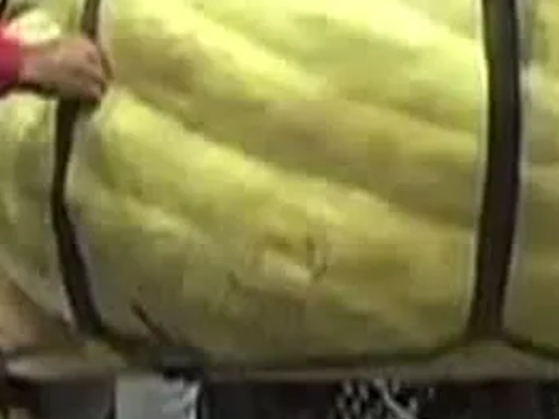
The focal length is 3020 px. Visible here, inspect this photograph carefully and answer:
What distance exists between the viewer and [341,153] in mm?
2902

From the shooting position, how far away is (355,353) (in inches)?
119

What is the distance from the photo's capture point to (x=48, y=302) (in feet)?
10.6

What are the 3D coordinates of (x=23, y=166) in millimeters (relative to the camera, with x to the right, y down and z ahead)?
(-268, -45, 3154)

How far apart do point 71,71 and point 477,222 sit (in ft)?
1.43

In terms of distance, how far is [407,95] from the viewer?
2.88m

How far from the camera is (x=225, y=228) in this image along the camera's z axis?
2.94 meters

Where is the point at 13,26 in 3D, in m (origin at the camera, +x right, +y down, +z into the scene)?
(-0.29, -0.20, 3.27)

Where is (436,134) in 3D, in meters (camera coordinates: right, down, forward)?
(0.15, -0.07, 2.88)

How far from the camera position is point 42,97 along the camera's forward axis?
3.09m

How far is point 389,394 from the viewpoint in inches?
179

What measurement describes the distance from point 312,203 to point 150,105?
204 millimetres

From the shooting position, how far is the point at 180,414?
468 cm

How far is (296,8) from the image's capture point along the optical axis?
115 inches

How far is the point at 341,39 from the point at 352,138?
0.10m

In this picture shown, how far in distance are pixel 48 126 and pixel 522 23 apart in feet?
1.69

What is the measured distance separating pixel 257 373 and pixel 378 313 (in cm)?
26

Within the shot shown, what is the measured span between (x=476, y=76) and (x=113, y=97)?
1.27 ft
